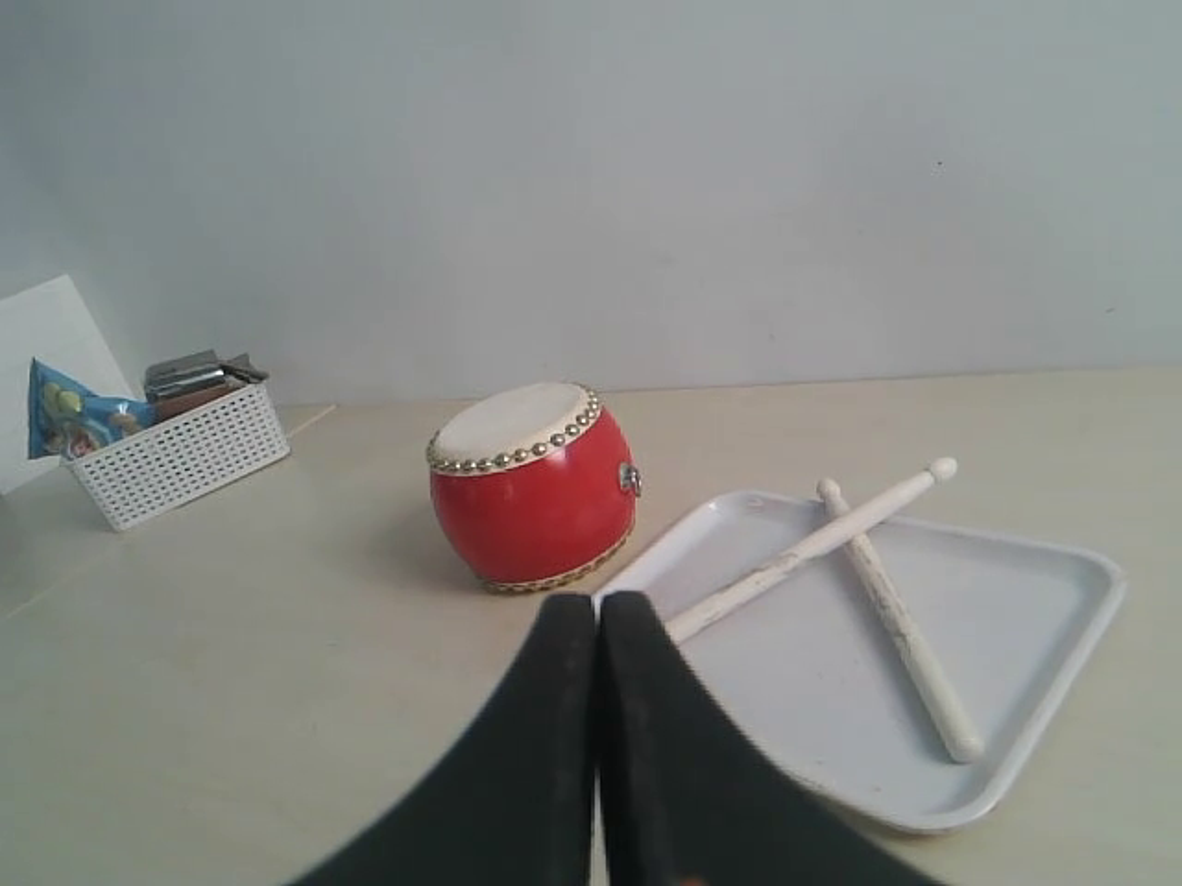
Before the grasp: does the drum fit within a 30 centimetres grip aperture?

yes

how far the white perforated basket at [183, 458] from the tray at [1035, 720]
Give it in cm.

approximately 89 centimetres

